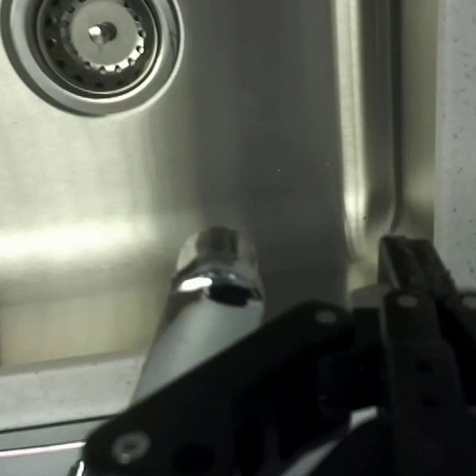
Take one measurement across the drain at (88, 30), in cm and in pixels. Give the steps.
True size ≈ 11.9 cm
Edges: (2, 30), (178, 30)
Size in the image = 178 − 2 = 176 px
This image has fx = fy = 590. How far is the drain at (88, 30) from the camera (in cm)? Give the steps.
Distance from the camera = focal length × true size ÷ size in the image = 590 × 11.9 ÷ 176 = 39.9 cm
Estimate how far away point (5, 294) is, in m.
0.450
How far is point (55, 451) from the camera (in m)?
0.323
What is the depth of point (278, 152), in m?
0.450
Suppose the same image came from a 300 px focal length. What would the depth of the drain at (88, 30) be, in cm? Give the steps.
Distance from the camera = focal length × true size ÷ size in the image = 300 × 11.9 ÷ 176 = 20.3 cm
